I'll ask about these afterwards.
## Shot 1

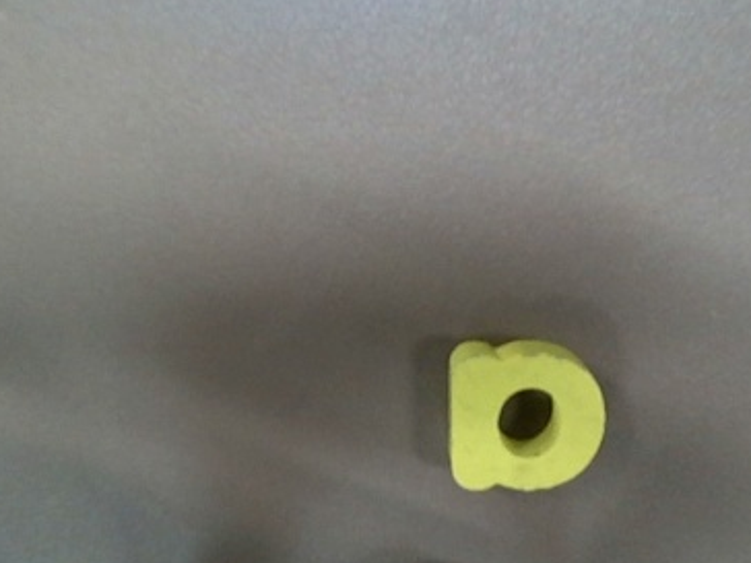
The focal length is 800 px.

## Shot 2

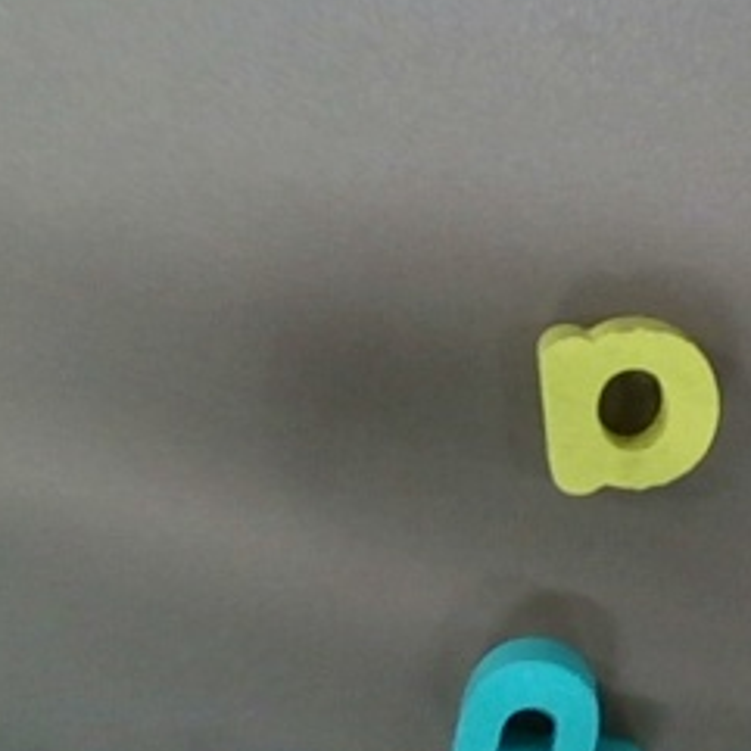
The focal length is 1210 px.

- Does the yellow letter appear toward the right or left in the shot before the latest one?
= right
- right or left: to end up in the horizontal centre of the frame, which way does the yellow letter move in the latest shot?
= left
